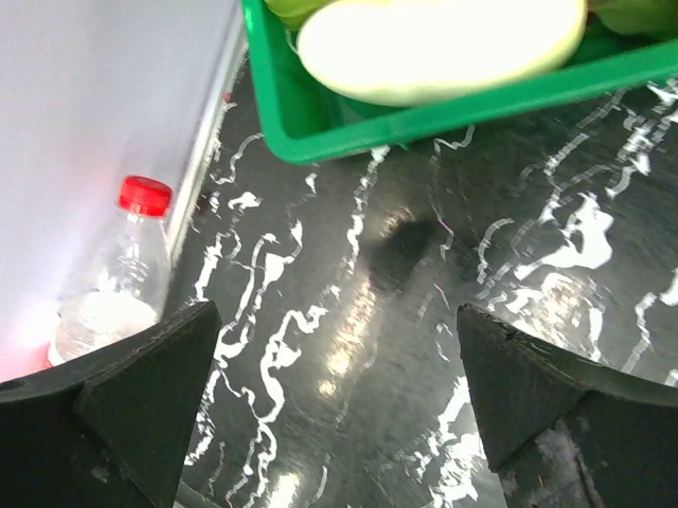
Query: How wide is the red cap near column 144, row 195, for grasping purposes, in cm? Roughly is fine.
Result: roughly 3 cm
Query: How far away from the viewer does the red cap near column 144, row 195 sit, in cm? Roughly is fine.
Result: roughly 27 cm
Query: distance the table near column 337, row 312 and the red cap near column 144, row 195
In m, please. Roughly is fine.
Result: roughly 0.15 m
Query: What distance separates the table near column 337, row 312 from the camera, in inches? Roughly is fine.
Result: roughly 11 in
